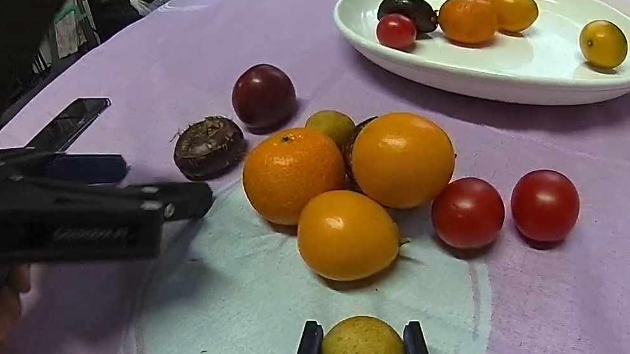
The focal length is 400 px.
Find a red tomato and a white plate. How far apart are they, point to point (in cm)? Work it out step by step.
Red tomato: at (469, 206), depth ≈ 14.4 cm
White plate: at (540, 65), depth ≈ 24.3 cm
Difference in the image plane ≈ 14.0 cm
Depth difference = 24.3 − 14.4 = 9.9 cm
Total distance = √(difference in the image plane² + depth difference²) = √(14.0² + 9.9²) = 17.1 cm
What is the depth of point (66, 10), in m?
1.170
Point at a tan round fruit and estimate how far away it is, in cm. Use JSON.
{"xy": [362, 351], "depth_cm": 10.7}
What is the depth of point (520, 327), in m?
0.135
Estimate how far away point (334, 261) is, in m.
0.139
